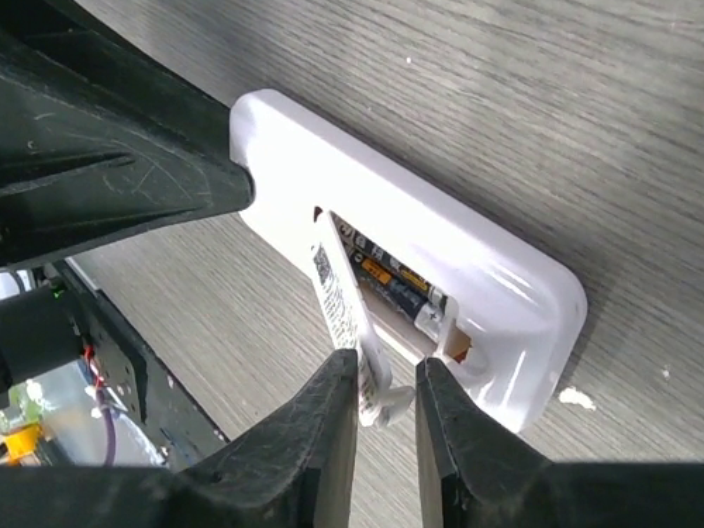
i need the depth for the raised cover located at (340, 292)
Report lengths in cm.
16.1

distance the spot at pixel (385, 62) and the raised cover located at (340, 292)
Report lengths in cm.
6.3

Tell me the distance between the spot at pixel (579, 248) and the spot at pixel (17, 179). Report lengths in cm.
14.9

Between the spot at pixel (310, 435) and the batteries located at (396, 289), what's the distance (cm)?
7.8

